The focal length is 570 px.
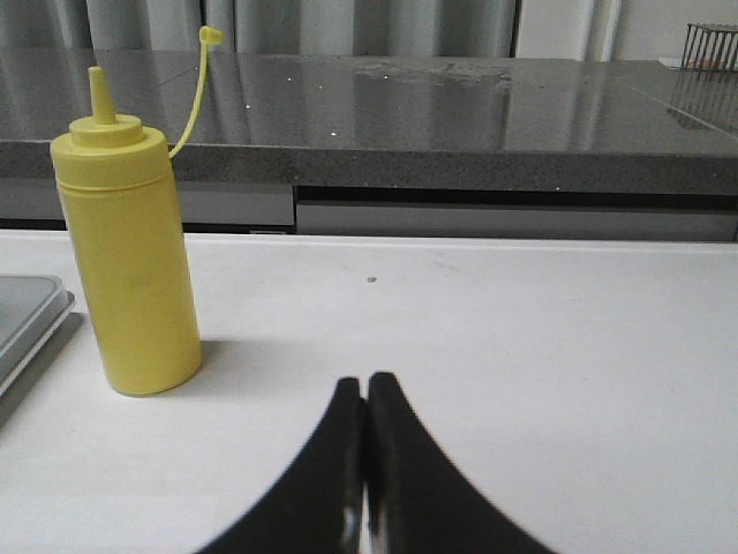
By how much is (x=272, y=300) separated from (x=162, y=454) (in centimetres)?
17.4

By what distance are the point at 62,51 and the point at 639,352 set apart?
108.8 cm

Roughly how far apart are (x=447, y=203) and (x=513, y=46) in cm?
63.8

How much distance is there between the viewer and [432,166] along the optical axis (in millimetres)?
550

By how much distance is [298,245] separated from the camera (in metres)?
0.575

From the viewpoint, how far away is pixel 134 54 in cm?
102.8

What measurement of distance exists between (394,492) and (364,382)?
1.055ft

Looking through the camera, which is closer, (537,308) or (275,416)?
(275,416)

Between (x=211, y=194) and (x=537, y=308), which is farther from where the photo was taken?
(x=211, y=194)

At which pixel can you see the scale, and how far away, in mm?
(22,317), 388 mm

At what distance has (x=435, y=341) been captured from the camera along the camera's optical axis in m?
0.435

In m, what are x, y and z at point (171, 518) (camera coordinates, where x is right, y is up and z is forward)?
(-0.100, -0.132, 0.296)

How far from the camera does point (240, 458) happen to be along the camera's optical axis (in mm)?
331

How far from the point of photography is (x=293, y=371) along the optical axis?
0.401 meters

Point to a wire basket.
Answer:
(710,46)

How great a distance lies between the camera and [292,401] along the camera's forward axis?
37.4 cm

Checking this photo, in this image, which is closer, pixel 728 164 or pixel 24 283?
pixel 24 283

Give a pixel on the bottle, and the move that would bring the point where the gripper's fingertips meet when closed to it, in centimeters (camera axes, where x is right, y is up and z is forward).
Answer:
(128, 264), offset (-14.0, 3.1, 21.3)

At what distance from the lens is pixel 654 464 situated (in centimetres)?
33.1

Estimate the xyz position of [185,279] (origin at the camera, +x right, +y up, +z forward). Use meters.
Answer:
(-0.116, -0.010, 0.365)
